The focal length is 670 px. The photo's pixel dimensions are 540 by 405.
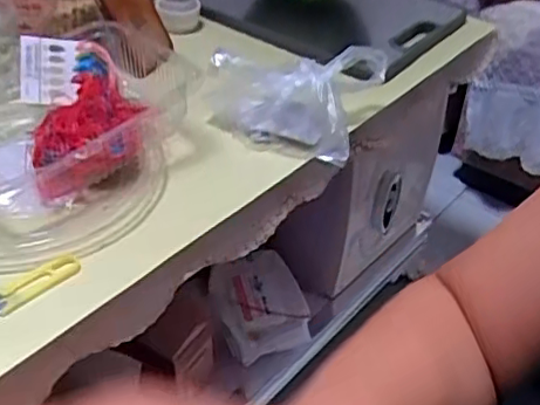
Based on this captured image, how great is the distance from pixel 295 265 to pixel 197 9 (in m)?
0.40

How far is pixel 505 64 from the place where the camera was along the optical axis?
1241 mm

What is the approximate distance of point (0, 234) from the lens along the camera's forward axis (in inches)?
21.45

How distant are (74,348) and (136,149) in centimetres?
19.6

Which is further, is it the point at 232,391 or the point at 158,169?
the point at 232,391

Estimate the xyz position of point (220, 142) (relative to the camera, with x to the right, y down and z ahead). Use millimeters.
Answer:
(-50, -61, 678)

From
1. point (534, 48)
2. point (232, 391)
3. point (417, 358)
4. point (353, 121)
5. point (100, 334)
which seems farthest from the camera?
point (534, 48)

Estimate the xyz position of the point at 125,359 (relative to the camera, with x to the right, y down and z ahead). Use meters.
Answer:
(-0.141, 0.155, 0.663)

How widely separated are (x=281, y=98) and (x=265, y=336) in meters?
0.36

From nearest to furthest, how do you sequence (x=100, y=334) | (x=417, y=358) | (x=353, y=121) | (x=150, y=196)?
(x=417, y=358)
(x=100, y=334)
(x=150, y=196)
(x=353, y=121)

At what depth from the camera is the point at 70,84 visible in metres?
0.65

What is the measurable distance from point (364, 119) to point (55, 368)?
0.41m

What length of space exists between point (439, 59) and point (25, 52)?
499 mm

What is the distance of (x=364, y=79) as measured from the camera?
68.2 centimetres

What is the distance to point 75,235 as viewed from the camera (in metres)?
0.55

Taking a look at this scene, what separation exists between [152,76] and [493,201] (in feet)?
2.98

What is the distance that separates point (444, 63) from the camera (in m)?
0.86

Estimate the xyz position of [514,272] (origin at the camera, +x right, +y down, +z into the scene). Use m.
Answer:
(0.123, 0.035, 0.330)

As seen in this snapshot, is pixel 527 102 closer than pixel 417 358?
No

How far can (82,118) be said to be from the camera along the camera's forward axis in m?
0.58

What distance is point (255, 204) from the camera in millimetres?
609

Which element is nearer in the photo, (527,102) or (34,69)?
(34,69)

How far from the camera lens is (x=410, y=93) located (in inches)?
31.72
